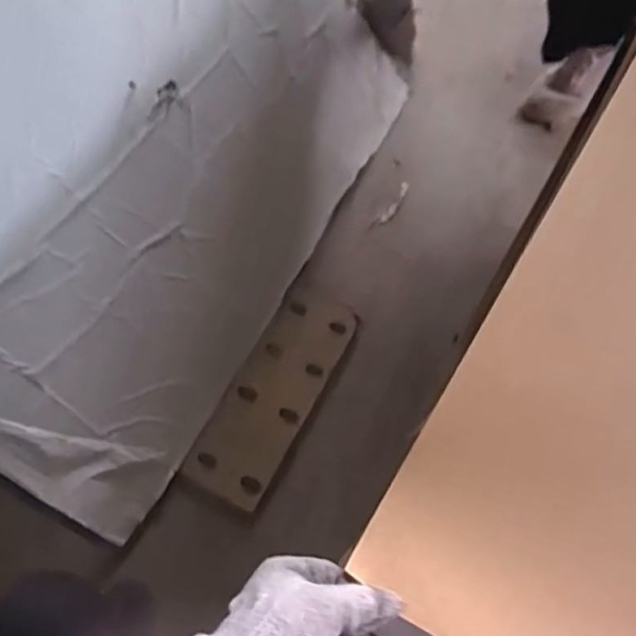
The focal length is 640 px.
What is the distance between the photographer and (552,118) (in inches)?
50.33

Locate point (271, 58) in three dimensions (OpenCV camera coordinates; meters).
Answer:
(-0.079, -0.409, 1.092)

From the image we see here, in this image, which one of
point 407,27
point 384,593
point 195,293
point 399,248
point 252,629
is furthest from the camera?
point 407,27

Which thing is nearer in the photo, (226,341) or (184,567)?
(184,567)

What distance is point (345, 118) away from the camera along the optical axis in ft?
3.863

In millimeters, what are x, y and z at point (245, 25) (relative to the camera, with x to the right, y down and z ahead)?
(-117, -450, 1066)

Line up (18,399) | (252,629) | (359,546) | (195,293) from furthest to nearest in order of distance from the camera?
(195,293), (18,399), (359,546), (252,629)

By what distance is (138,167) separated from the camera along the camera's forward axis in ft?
3.056

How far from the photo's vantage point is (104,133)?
903 mm

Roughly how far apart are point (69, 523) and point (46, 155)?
19.43 inches

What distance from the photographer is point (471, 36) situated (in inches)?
55.51

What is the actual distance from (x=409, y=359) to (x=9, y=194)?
2.044 ft

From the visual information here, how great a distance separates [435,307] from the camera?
1.089 meters

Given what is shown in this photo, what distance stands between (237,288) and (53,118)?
34.5cm

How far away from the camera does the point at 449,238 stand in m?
1.156

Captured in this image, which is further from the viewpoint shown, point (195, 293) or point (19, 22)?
point (195, 293)

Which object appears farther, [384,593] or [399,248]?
[399,248]

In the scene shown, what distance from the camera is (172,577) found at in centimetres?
85.8

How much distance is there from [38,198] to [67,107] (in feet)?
0.430

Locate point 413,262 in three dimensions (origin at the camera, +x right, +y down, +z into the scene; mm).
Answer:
(160, -88, 1131)

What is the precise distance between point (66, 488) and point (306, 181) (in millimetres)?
613

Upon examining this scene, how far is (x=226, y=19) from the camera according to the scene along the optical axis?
1.044m

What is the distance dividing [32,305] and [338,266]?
501 mm
